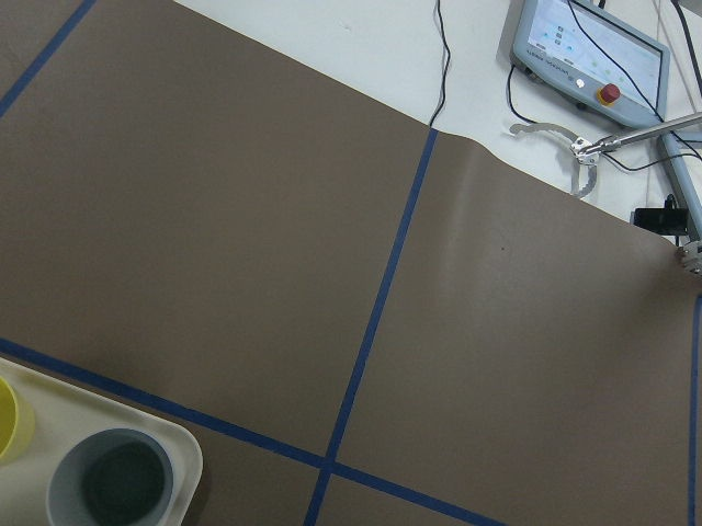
If you measured from the camera, would pixel <275, 475> or pixel <188, 95> be closer? Answer in a sentence.
When pixel <275, 475> and pixel <188, 95> are compared by distance to the camera, the closer is pixel <275, 475>.
Camera distance of pixel <509, 219>? (Unit: centimetres) Answer in a sentence.
Measured from the camera, pixel <509, 219> is 60.2 centimetres away.
Is pixel <2, 411> in front of pixel <463, 459>, as seen from the camera? (yes/no)
Yes
How much distance separates the camera from pixel <204, 248>? (Unit: centimetres) Answer in a sentence.
Seen from the camera, pixel <204, 248> lies at a depth of 48.5 centimetres.
What's the camera's distance to pixel <20, 192>? (Unit: centimetres) Answer in a sentence.
The distance between the camera and pixel <20, 192> comes out to 45.3 centimetres.
Say how far pixel <188, 95> is from pixel <20, 192>. (Unit: centimetres) Answer in a sentence.
In the real scene, pixel <188, 95> and pixel <20, 192> are separated by 18.6 centimetres, point to point.
If you measured straight from pixel <2, 411> to pixel <275, 475> with a ruler, what would you get? (Unit: centimetres) Answer in a sentence.
The segment joining pixel <2, 411> and pixel <275, 475> has a length of 22.0 centimetres.
